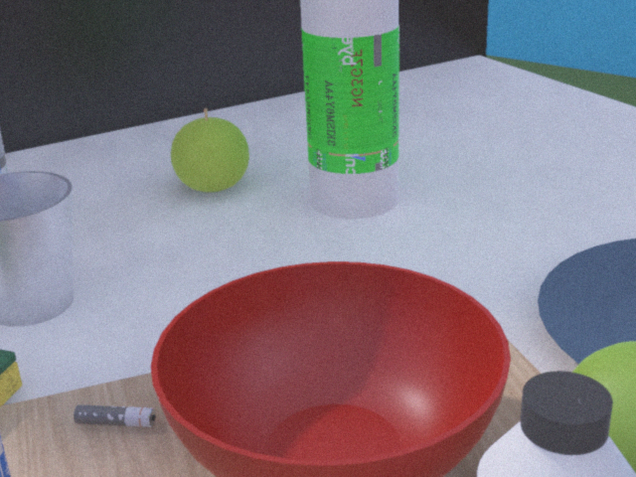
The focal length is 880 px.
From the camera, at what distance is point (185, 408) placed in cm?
44.7

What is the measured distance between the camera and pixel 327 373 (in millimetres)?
510

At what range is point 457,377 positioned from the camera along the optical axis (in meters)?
0.47

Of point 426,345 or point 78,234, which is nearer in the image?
point 426,345

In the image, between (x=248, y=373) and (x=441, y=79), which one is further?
(x=441, y=79)

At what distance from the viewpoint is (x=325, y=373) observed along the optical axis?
0.51 m

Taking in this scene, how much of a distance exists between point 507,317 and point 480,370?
5.24 inches

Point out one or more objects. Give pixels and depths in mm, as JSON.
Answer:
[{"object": "battery", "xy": [114, 415], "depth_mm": 488}, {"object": "bowl", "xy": [331, 373], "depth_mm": 510}, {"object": "cup", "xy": [17, 248], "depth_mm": 563}]

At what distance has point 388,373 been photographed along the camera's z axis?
19.79 inches

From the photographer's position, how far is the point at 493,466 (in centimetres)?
31.6

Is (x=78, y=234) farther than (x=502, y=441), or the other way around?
(x=78, y=234)

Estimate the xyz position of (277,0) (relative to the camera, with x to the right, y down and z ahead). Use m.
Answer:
(-0.045, -0.265, 0.983)

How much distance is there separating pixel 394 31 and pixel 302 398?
31.3cm

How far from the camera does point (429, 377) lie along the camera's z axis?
1.598 feet

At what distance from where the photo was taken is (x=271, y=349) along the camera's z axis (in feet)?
1.67

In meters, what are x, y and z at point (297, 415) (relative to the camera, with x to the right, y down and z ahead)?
(-0.011, 0.098, 0.488)

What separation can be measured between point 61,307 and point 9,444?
0.14m

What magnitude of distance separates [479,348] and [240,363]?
13.3 cm
